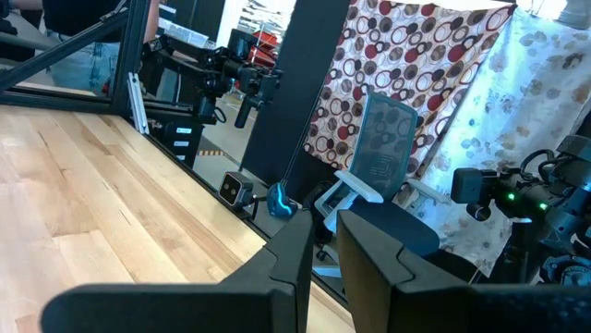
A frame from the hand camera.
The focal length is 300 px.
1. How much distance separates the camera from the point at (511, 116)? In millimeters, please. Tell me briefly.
The depth of the point at (511, 116) is 1601 millimeters.
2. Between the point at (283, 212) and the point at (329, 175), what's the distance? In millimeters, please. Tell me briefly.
The Euclidean distance from the point at (283, 212) to the point at (329, 175) measures 472 millimeters.
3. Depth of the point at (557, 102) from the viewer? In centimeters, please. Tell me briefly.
The z-distance from the camera to the point at (557, 102) is 147.9 centimeters.
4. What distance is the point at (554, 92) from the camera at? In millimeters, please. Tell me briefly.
Looking through the camera, the point at (554, 92) is about 1484 millimeters away.
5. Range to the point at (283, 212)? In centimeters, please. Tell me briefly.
The z-distance from the camera to the point at (283, 212) is 221.3 centimeters.
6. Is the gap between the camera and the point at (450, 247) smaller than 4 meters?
yes
